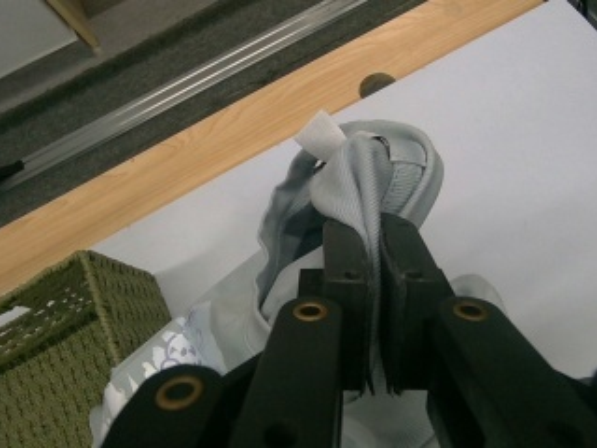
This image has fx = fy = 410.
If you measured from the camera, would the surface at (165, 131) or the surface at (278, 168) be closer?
surface at (278, 168)
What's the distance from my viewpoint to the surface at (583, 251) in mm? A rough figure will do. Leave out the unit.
382
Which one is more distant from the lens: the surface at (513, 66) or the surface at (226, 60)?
surface at (226, 60)
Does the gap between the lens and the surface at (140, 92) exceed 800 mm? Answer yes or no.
yes
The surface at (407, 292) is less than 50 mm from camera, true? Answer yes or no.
no
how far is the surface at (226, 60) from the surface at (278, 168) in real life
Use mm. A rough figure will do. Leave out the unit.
880
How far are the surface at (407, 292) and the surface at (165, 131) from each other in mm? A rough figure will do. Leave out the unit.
1246
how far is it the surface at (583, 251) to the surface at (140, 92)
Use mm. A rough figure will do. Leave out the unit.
1238
